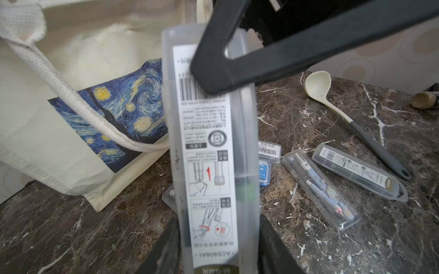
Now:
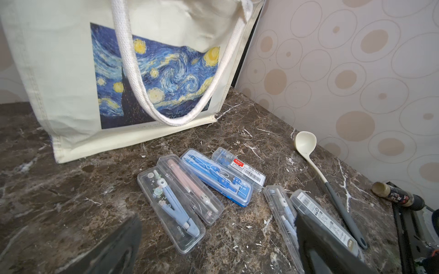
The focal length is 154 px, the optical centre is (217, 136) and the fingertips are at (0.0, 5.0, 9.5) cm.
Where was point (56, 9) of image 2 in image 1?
[13, 110]
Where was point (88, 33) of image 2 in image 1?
[52, 109]
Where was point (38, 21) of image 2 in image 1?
[8, 126]
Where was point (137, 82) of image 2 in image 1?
[109, 130]
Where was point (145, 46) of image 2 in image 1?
[108, 90]
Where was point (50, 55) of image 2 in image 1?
[37, 146]
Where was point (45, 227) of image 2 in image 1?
[111, 266]
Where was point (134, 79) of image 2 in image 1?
[105, 129]
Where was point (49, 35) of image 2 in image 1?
[25, 130]
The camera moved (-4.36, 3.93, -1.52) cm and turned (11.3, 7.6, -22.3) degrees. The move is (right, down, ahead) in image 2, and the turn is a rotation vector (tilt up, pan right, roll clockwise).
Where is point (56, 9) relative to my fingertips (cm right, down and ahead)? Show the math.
Match in image 1: (13, 110)
Lens distortion: small
With the camera's turn undone = (13, 110) rotated by (-11.3, -7.6, 22.3) degrees = (-12, 49)
Shift in x = -12 - 56 = -68 px
Pixels from centre = -12 - 217 = -229 px
Depth = (focal length × move right - pixels from centre × move ahead) / shift = (154 × (-4.36) - (-229) × (-1.52)) / (-68) = (-671.44 - 348.08) / (-68) = -1019.52 / (-68) = 15.0 cm
Right of the camera ≈ -15.8 cm
Down from the camera ≈ -11.7 cm
Offset = (right, down, depth) - fingertips = (-15.8, -11.7, 15.0) - (0.0, 5.0, 9.5) = (-15.8, -16.7, 5.5) cm
Between the fingers? no
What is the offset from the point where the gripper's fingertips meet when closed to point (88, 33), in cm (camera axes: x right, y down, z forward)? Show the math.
Match in image 1: (52, 109)
Lens distortion: small
With the camera's turn undone = (52, 109) rotated by (-11.3, -7.6, 22.3) degrees = (34, 67)
Shift in x = 34 - 88 = -54 px
Pixels from centre = 34 - 217 = -183 px
Depth = (focal length × move right - pixels from centre × move ahead) / shift = (154 × (-4.36) - (-183) × (-1.52)) / (-54) = (-671.44 - 278.16) / (-54) = -949.6 / (-54) = 17.6 cm
Right of the camera ≈ -14.9 cm
Down from the camera ≈ -11.2 cm
Offset = (right, down, depth) - fingertips = (-14.9, -11.2, 17.6) - (0.0, 5.0, 9.5) = (-14.9, -16.2, 8.1) cm
Between the fingers? no
